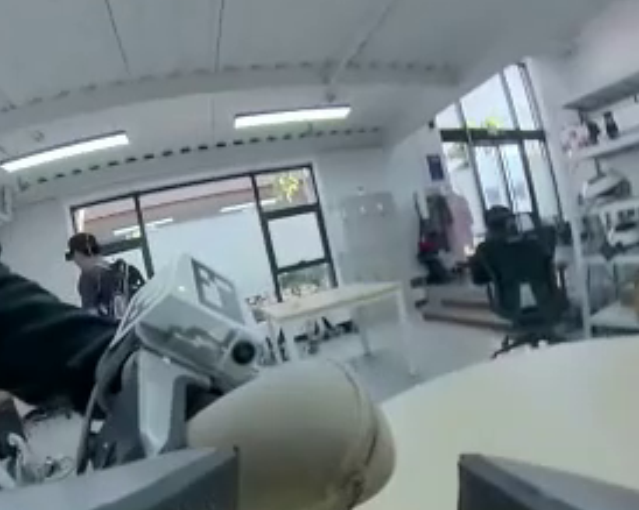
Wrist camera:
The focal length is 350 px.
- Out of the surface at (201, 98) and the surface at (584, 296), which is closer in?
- The surface at (584, 296).
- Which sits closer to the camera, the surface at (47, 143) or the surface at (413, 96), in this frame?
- The surface at (47, 143).
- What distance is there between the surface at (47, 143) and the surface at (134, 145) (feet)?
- 3.2ft.
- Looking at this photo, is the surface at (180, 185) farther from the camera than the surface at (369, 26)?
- Yes.
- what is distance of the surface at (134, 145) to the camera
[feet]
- 12.8ft.
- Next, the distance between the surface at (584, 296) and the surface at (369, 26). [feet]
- 9.1ft.
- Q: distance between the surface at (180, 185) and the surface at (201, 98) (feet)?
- 6.6ft.
